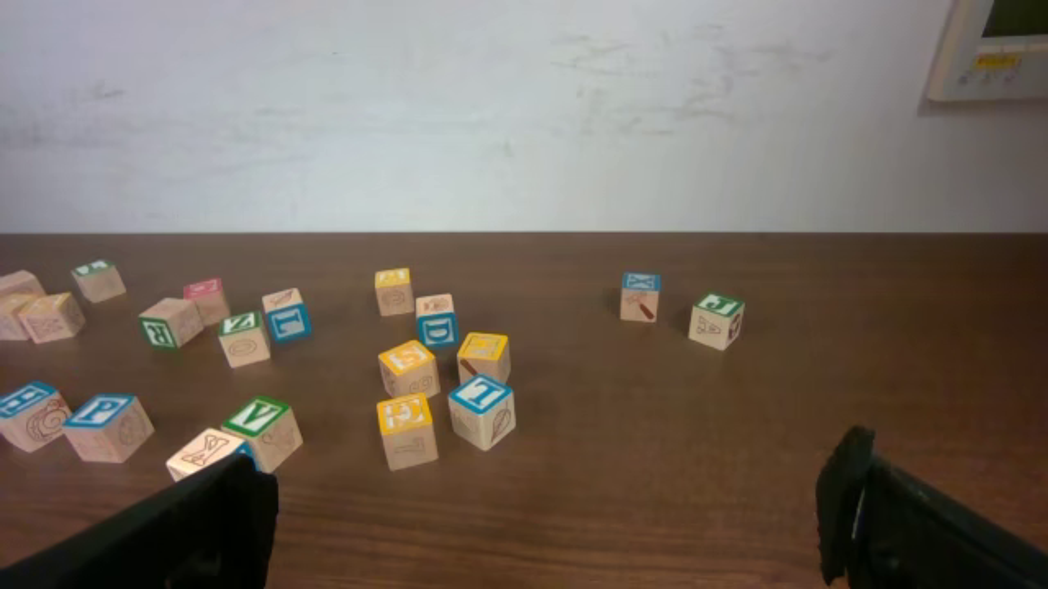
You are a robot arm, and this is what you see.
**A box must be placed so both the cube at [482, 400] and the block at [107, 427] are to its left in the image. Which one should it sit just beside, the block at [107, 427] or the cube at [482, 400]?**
the cube

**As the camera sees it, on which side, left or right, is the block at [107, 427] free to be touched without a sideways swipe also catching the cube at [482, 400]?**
left

